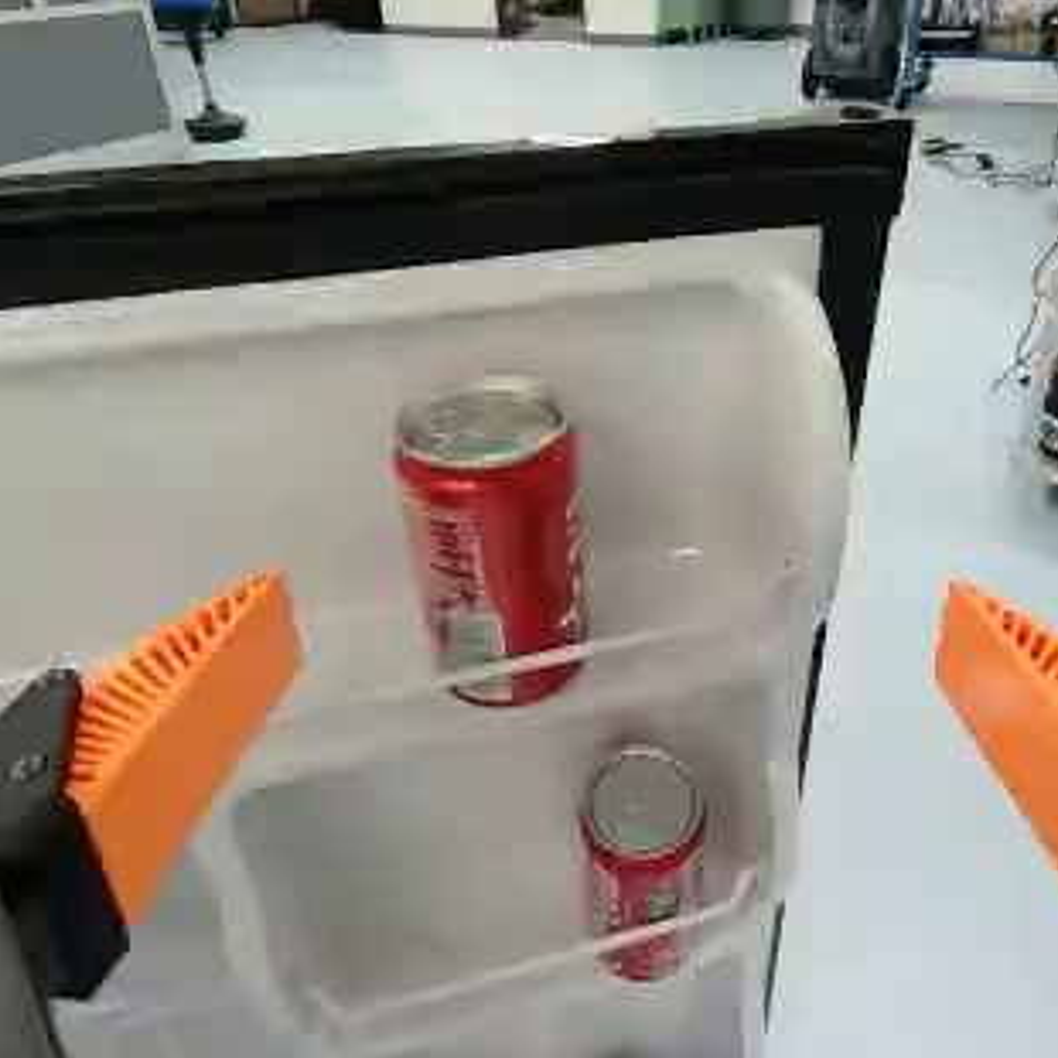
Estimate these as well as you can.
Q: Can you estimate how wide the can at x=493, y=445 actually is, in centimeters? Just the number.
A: 5
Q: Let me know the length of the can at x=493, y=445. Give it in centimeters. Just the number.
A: 11
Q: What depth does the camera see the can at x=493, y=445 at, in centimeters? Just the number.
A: 24
